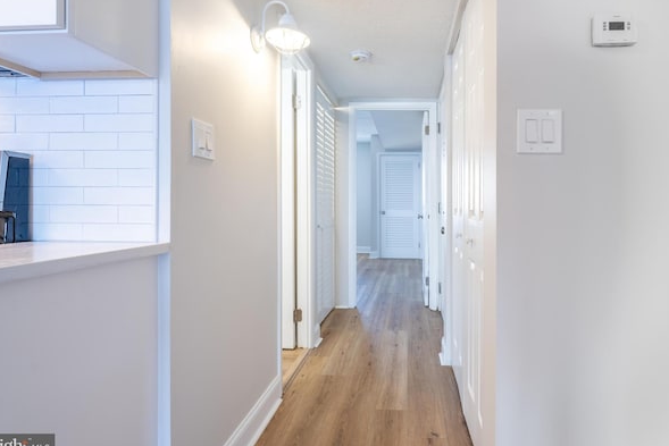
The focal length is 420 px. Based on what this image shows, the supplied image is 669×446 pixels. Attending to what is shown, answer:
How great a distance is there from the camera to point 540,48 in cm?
115

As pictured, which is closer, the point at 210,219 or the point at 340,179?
the point at 210,219

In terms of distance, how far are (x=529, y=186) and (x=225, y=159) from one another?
1.07 metres

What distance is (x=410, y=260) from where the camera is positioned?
8383 millimetres

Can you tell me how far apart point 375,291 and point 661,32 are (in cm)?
445

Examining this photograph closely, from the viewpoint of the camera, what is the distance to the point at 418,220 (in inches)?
329

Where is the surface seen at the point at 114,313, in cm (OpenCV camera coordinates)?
(-54, 22, 103)

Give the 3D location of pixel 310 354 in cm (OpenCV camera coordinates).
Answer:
(-17, 94, 303)

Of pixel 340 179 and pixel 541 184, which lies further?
pixel 340 179

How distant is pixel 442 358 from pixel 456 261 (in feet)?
2.64

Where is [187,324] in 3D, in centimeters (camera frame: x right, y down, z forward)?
(-46, 31, 132)

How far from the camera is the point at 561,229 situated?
1153mm

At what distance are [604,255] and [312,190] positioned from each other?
89.1 inches

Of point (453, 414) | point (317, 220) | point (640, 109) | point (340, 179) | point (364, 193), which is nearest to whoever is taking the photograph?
point (640, 109)

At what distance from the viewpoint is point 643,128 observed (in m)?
1.13

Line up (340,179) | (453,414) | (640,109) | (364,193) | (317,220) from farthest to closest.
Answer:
(364,193), (340,179), (317,220), (453,414), (640,109)

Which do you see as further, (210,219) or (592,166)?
(210,219)

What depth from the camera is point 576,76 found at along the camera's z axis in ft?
3.75

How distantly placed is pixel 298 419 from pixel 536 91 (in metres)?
1.79

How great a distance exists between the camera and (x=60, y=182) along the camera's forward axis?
4.09 ft

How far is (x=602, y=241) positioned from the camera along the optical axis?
1145 mm

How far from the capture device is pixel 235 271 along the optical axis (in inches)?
67.6

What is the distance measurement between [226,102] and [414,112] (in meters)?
3.81
